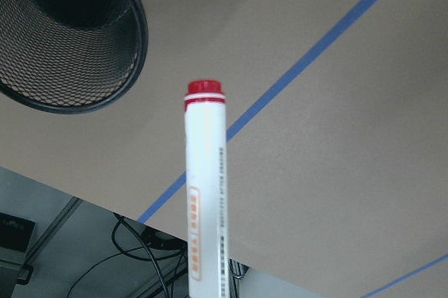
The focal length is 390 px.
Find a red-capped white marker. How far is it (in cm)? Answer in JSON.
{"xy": [204, 98], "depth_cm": 12.6}
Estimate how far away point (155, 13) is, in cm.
28.1
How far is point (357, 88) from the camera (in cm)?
33.5
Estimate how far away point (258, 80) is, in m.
0.324
